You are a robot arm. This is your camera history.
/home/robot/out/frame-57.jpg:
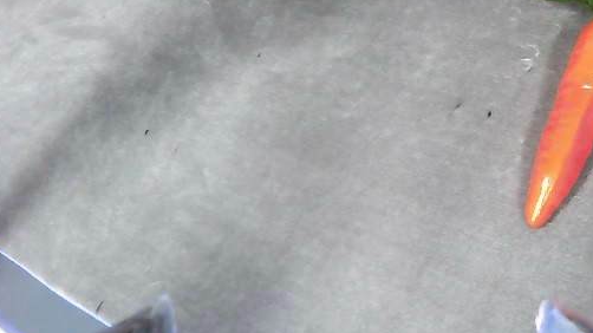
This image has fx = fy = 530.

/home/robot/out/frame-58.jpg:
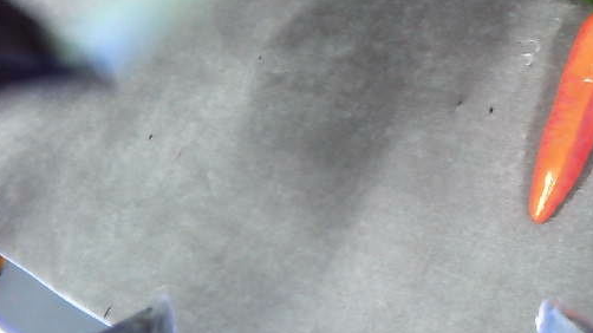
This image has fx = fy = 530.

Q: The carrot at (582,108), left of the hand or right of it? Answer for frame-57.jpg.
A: right
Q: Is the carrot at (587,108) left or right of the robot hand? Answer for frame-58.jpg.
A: right
